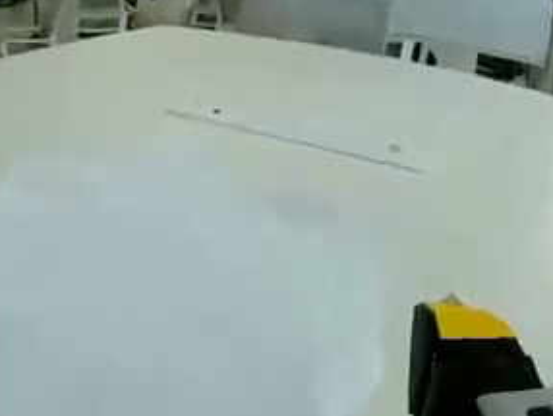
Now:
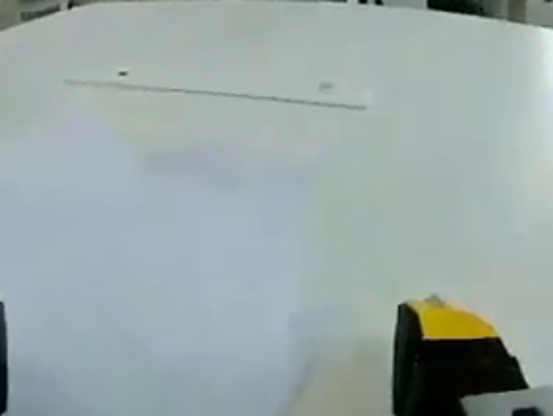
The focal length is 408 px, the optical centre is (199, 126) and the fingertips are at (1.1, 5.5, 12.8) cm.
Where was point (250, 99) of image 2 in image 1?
[318, 149]
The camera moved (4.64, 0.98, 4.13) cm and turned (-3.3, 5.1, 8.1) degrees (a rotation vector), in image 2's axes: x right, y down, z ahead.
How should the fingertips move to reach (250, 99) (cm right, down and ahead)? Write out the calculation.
Same point in image 1: (318, 149)
Lens distortion: too large to triangulate
Depth by eye ~ 33.2 cm
Right of the camera = (x - centre x) * depth / focal length = (250 - 199) * 33.2 / 408 = 4.2 cm
Down from the camera = (y - centre y) * depth / focal length = (99 - 126) * 33.2 / 408 = -2.2 cm
Offset = (right, down, depth) - fingertips = (4.2, -2.2, 33.2) - (1.1, 5.5, 12.8) = (3.1, -7.7, 20.4) cm
Would the fingertips close on that exact spot? no
